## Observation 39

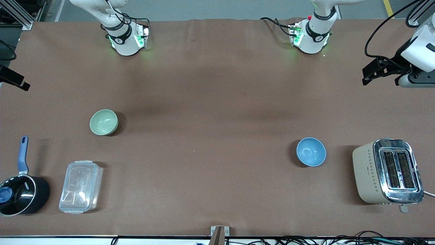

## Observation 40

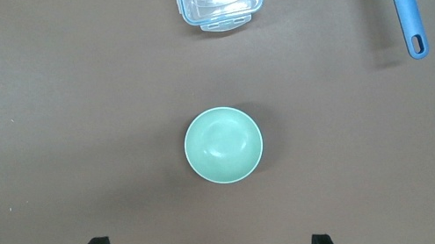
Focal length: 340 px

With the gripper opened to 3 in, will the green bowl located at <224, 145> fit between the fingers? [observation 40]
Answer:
No
